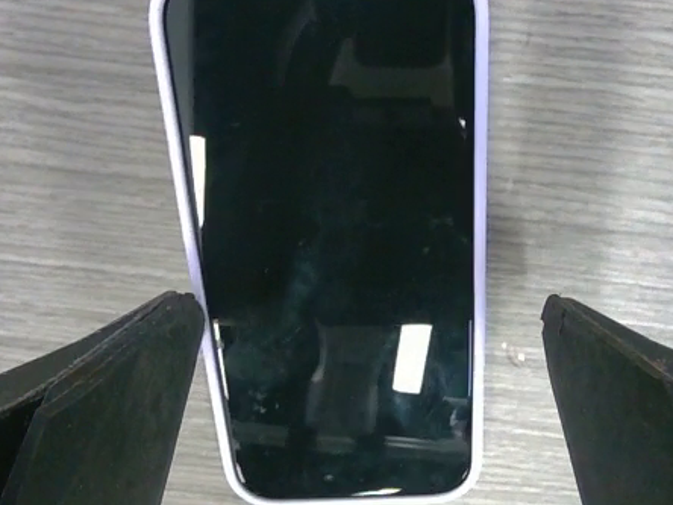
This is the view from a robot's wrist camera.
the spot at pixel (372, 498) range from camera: 0.180 m
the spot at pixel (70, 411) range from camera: 0.091 m
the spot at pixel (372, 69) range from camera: 0.135 m
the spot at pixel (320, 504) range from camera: 0.183 m
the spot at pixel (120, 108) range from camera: 0.154 m
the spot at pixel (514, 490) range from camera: 0.188 m
